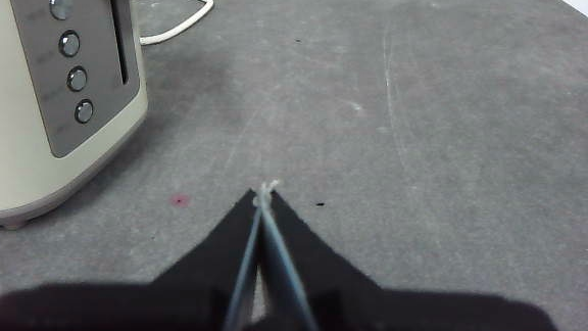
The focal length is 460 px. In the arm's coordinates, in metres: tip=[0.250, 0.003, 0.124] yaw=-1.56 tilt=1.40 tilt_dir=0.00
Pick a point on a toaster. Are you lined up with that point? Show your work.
Toaster: at (42, 97)
Spot straight below the gripper: below the picture
Gap right in the picture ≈ -0.110 m
Gap up in the picture ≈ 0.096 m
Picture right, in the arm's axes = (cos(yaw), sin(yaw)) = (cos(-1.56), sin(-1.56)) = (0.011, -1.000)
Picture up, in the arm's axes = (-sin(yaw), cos(yaw)) = (1.000, 0.011)
Move = gap right * picture right + gap up * picture up = -0.110 * (0.011, -1.000) + 0.096 * (1.000, 0.011) = (0.095, 0.111) m
New position = tip + move = (0.250, 0.003) + (0.095, 0.111) = (0.345, 0.114) m
Length of the move = sqrt(0.095^2 + 0.111^2) = 0.146 m
Lined up (within 0.02 m)? 0.146 >= 0.02, so no
